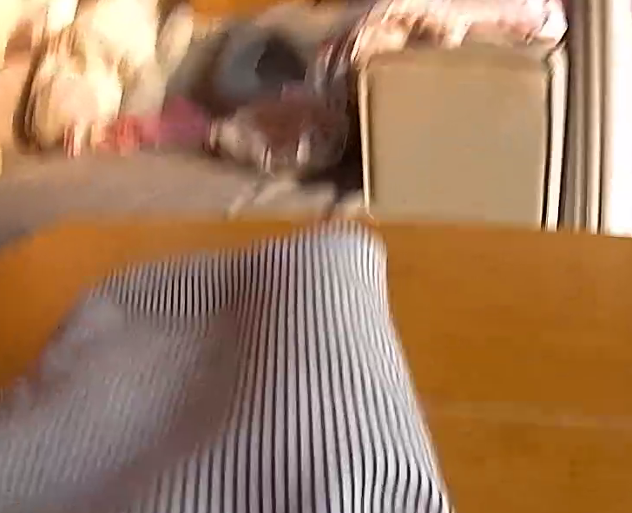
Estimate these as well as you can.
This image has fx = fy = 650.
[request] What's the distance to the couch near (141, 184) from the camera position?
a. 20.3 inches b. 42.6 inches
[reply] b.
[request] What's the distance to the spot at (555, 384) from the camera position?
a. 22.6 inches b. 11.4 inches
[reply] b.
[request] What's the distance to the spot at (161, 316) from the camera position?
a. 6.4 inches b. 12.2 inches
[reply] b.
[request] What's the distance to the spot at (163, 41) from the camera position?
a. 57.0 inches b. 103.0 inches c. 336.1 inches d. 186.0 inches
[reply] a.
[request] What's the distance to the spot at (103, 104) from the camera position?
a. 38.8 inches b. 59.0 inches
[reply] b.
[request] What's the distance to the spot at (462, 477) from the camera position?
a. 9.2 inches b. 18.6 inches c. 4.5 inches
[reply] a.
